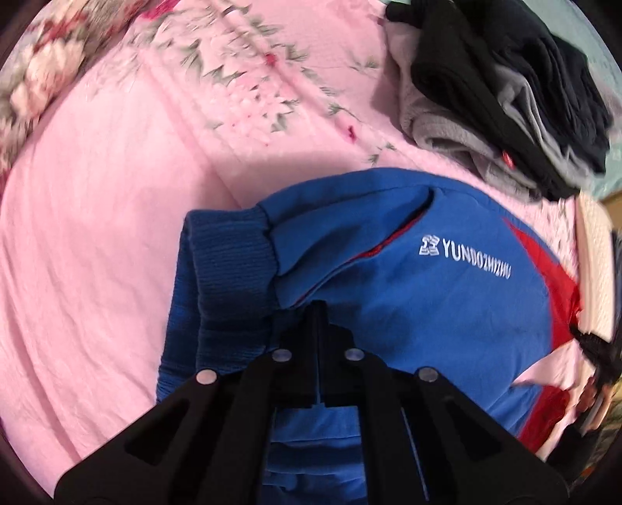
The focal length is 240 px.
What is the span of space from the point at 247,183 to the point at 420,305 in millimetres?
120

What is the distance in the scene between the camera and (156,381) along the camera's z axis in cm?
9.6

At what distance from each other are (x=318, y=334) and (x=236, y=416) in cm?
4.6

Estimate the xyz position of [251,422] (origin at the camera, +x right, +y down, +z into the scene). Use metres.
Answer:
(-0.014, 0.042, 0.045)

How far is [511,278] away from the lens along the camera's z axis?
162 millimetres

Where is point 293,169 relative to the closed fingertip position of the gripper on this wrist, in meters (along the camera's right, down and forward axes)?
(-0.010, -0.082, 0.010)

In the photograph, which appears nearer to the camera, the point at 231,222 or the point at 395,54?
the point at 231,222

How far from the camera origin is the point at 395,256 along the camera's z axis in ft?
0.400

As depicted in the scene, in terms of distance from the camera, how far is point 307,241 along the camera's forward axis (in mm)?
105

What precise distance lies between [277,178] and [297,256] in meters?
0.057

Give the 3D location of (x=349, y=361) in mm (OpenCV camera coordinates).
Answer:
(13, 37, 70)

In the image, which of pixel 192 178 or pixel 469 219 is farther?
pixel 469 219

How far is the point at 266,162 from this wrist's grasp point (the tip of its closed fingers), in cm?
9.0

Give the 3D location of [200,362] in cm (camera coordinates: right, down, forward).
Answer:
(-4.7, 4.9, 8.5)

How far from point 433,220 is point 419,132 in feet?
0.231

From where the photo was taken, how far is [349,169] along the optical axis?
0.150 metres

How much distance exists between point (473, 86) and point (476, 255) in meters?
0.120

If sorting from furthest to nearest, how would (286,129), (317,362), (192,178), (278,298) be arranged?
(286,129) > (192,178) > (278,298) > (317,362)

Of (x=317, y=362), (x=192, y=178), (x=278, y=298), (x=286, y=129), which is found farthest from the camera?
(x=286, y=129)

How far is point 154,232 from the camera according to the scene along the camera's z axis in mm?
112

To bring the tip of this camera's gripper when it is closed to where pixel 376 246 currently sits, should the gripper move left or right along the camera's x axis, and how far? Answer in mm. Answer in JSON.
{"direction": "right", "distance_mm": 33}

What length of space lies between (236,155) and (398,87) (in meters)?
0.165

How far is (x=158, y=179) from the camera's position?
4.62 inches

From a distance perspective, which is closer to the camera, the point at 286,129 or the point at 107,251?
the point at 107,251

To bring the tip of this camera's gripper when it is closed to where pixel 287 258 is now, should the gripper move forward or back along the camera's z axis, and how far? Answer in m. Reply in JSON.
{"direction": "back", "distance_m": 0.029}

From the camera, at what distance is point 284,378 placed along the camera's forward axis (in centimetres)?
6.5

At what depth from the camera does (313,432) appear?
89mm
